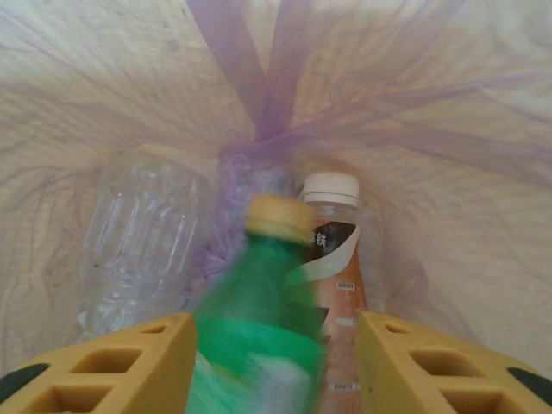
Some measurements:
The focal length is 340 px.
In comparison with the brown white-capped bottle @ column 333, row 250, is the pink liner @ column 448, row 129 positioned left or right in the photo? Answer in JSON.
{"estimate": "right"}
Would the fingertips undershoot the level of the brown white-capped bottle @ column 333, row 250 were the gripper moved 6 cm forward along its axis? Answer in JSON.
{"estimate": true}
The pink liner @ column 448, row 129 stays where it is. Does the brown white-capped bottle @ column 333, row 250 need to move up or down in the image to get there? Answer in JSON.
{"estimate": "up"}
